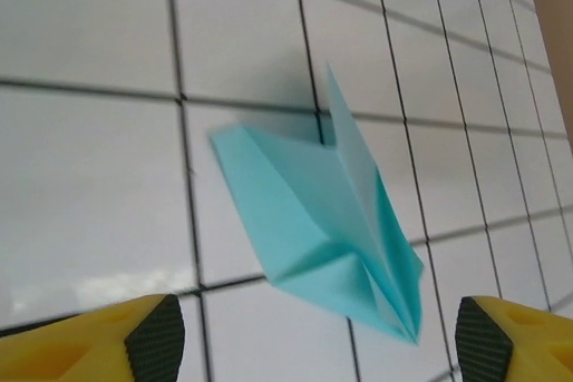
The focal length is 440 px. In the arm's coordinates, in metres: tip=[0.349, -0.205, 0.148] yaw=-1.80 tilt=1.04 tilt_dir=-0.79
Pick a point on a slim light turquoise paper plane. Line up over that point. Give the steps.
Slim light turquoise paper plane: pixel (329, 242)
Where the gripper would land: (106, 315)
Offset right in the image: about 0.128 m
Offset up in the image: about 0.046 m
Image right, in the arm's axes = (cos(yaw), sin(yaw)) = (cos(-1.80), sin(-1.80)) = (-0.227, -0.974)
Image up, in the arm's axes = (-sin(yaw), cos(yaw)) = (0.974, -0.227)
Move = offset right * image right + offset up * image up = 0.128 * (-0.227, -0.974) + 0.046 * (0.974, -0.227) = (0.016, -0.135) m
Target = tip + move = (0.349, -0.205) + (0.016, -0.135) = (0.365, -0.340) m
Distance to move = sqrt(0.016^2 + (-0.135)^2) = 0.136 m
Lined up to begin with (within 0.02 m)? 0.136 >= 0.02, so no
